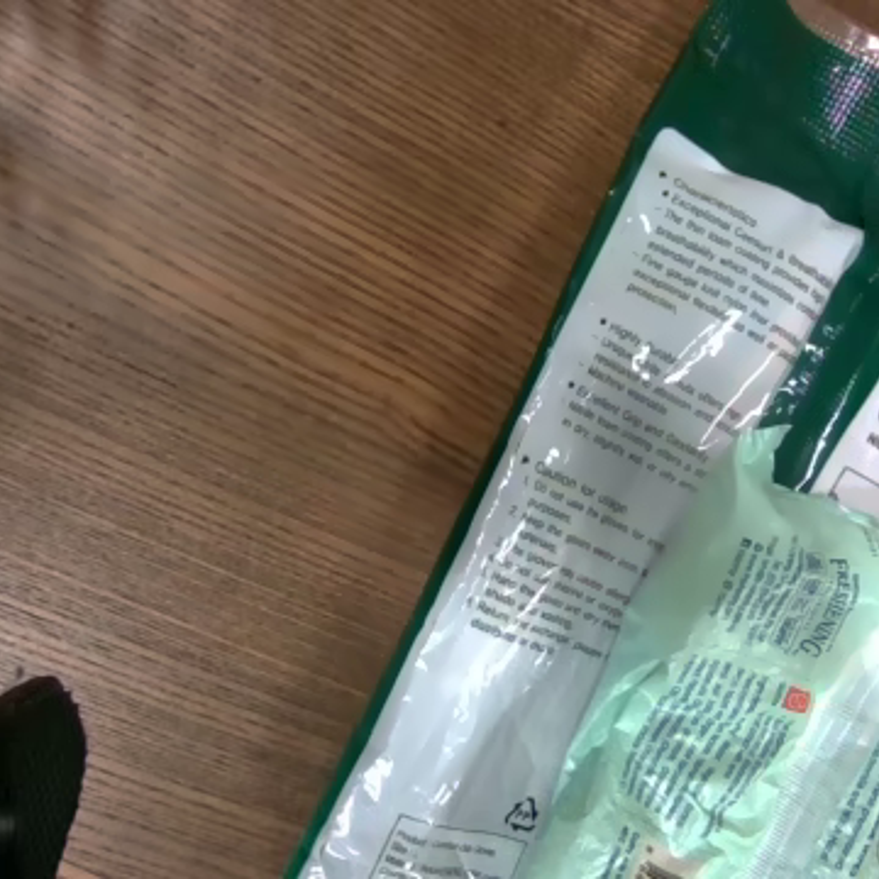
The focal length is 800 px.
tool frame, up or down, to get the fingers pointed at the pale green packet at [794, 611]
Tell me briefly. Shift down.
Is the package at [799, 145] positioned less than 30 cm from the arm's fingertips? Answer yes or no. yes
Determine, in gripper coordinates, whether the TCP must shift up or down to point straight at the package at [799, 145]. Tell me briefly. You'd move up.
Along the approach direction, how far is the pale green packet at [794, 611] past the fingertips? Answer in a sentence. The axial distance from the jaws to the pale green packet at [794, 611] is 5.1 cm.
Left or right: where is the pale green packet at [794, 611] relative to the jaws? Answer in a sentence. To grasp the pale green packet at [794, 611], the jaws have to slide right.
